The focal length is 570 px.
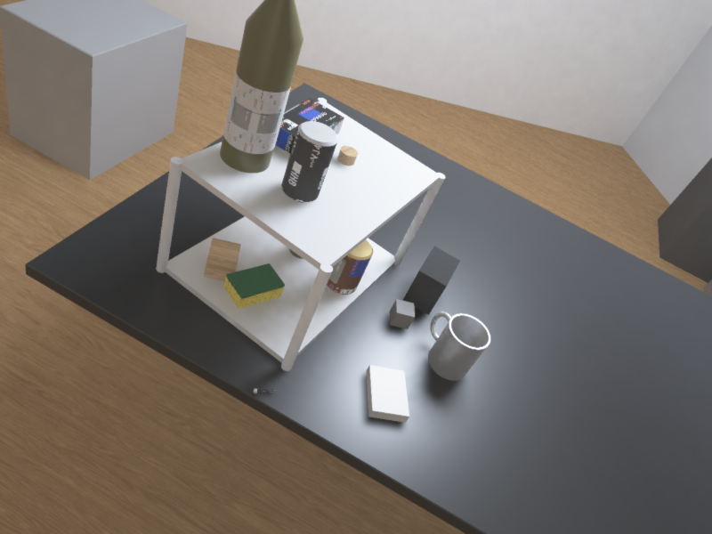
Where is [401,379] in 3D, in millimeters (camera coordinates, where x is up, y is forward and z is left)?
(-211, 1074, -86)

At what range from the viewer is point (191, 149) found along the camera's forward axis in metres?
2.778

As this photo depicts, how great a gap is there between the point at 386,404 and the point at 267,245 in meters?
0.434

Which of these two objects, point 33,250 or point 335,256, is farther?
point 33,250

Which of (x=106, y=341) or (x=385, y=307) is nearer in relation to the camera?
(x=385, y=307)

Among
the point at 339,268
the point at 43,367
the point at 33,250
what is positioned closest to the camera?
the point at 339,268

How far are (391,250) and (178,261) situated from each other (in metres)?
0.504

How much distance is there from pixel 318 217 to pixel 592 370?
0.763 metres

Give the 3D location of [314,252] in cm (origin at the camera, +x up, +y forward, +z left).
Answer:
(2.3, 88.7, 6.4)

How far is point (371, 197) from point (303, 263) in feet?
0.843

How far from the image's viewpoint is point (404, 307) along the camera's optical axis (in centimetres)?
118.9

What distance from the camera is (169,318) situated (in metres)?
1.029

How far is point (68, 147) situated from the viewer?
2.339 m

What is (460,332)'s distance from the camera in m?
1.168

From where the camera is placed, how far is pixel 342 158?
1.089 meters

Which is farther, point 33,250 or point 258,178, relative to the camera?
point 33,250

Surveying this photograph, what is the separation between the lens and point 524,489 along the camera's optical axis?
1013 mm

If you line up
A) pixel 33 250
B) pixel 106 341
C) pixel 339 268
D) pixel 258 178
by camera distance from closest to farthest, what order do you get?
1. pixel 258 178
2. pixel 339 268
3. pixel 106 341
4. pixel 33 250

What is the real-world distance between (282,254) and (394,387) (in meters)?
0.376

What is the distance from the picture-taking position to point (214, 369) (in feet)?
3.223

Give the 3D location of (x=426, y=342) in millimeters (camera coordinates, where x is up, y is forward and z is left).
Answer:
(-157, 1195, -147)

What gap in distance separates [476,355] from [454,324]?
3.28 inches

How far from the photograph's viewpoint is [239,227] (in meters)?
1.242
